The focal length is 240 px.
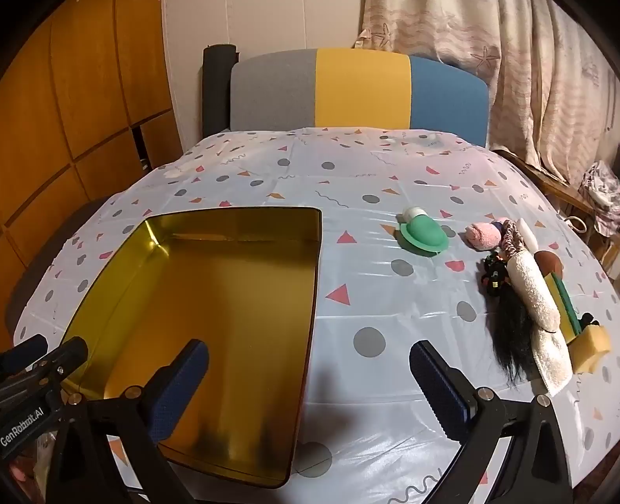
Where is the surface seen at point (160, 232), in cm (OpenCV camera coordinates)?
(-23.9, -3.4, 33.3)

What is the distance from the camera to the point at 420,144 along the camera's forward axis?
659 mm

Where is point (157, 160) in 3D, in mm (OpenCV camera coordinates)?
(-828, -515, 1059)

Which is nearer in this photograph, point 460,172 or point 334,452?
point 334,452

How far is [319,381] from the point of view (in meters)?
0.183

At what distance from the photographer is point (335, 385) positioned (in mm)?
180

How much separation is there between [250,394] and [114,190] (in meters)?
1.128

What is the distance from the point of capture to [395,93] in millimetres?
753

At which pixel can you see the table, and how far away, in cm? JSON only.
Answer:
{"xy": [350, 185], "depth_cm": 45.5}

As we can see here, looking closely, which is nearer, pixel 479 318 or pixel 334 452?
pixel 334 452

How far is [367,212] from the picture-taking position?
0.373 meters

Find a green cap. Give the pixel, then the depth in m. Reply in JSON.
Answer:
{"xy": [422, 236], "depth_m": 0.298}

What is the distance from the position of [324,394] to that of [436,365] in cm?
12.8

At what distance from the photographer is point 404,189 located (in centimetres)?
44.8

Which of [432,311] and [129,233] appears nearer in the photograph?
[432,311]

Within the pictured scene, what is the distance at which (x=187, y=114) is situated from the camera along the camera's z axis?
3.754 feet

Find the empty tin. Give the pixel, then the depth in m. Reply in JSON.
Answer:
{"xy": [217, 310], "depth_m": 0.240}

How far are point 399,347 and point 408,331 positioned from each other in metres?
0.022

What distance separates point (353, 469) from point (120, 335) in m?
0.287

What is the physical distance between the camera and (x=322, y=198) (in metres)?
0.407
